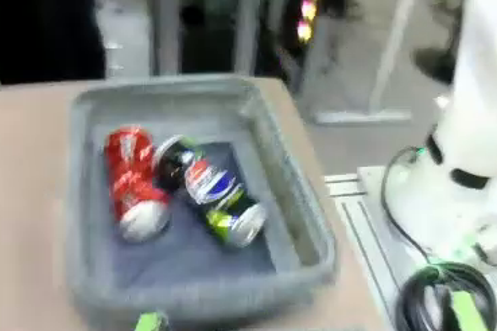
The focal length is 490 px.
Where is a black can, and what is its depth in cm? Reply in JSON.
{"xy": [233, 214], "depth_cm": 48.2}
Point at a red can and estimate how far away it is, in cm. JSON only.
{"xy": [140, 203], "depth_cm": 46.3}
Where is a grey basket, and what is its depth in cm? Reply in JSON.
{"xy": [226, 288], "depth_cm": 37.8}
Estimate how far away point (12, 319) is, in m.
0.42
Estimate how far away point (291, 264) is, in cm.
48.4
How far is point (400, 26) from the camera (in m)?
1.73
